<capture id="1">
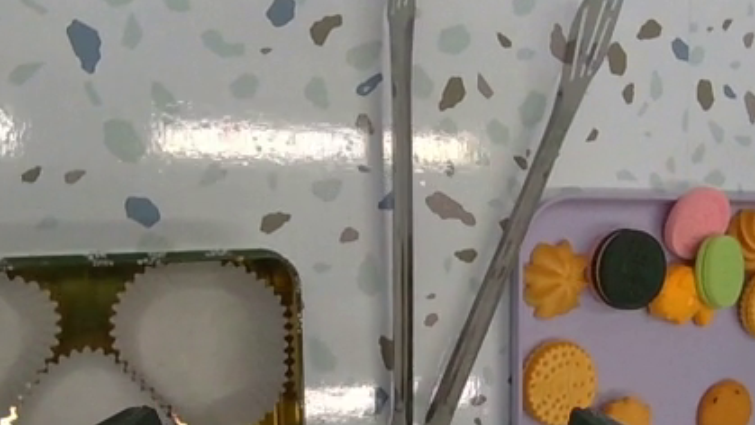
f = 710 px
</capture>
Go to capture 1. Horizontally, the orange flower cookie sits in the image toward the right.
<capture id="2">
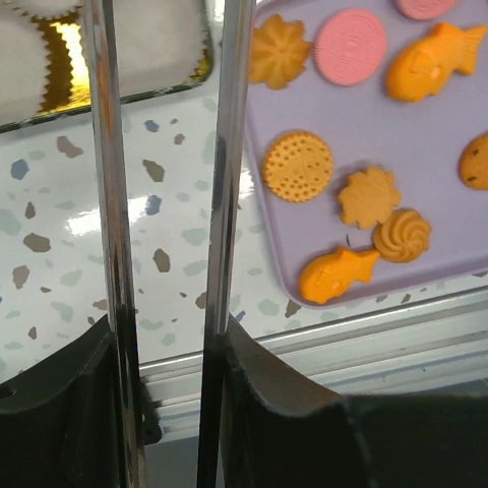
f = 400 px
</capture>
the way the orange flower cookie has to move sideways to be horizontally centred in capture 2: left.
